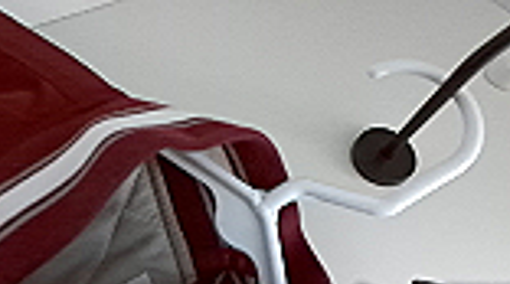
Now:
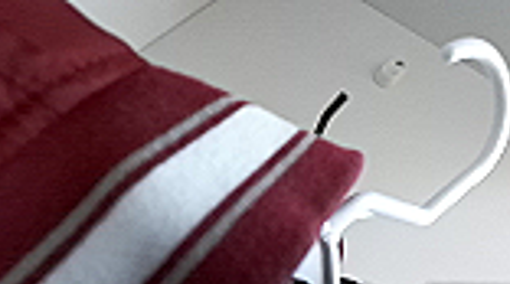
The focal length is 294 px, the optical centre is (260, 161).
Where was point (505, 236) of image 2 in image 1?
out of view
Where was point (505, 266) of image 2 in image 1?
out of view
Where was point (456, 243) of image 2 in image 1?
out of view
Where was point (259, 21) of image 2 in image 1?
out of view
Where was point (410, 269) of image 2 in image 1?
out of view
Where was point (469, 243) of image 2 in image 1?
out of view
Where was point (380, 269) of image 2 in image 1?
out of view
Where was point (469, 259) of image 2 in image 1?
out of view
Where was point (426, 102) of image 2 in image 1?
out of view
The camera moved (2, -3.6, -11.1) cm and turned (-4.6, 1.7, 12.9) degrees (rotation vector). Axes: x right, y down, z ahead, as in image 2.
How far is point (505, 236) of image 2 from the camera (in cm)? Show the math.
Match in image 1: out of view, so can't triangulate
Estimated depth ~ 30.0 cm
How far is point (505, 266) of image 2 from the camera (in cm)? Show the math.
Match in image 1: out of view, so can't triangulate
Estimated depth ~ 28.9 cm
